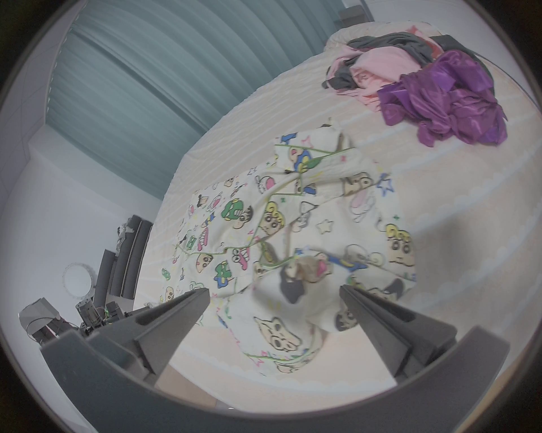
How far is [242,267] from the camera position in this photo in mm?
230

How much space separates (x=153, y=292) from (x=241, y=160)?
587 millimetres

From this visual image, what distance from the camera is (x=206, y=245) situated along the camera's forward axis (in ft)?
0.920

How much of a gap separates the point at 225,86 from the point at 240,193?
1.366 meters

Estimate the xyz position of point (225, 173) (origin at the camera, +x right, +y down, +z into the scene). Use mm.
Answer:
(-135, -134, 429)

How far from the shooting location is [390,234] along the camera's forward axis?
0.130m

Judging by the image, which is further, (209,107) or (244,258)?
(209,107)

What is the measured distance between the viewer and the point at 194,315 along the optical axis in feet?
0.226

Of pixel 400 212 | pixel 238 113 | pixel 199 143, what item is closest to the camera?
pixel 400 212

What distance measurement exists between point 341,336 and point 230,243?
0.213m

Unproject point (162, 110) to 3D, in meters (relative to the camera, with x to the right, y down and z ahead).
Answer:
(-1.077, -1.067, 1.050)

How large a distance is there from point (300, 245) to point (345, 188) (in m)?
0.094

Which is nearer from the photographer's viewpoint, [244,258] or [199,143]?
[244,258]

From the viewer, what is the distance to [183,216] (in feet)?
1.642

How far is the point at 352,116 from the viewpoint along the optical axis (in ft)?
0.764

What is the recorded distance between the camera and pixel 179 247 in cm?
40.8

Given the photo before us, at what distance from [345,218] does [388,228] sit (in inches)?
2.00

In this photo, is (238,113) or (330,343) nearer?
(330,343)

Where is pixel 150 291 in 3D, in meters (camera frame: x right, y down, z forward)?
(-0.499, 0.309, 0.460)

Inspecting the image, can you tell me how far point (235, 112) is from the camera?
80.5 centimetres

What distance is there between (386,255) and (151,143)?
6.988 feet

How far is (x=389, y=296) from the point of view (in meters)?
0.098

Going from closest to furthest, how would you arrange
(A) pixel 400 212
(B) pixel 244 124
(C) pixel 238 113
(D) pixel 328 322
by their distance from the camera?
(D) pixel 328 322, (A) pixel 400 212, (B) pixel 244 124, (C) pixel 238 113
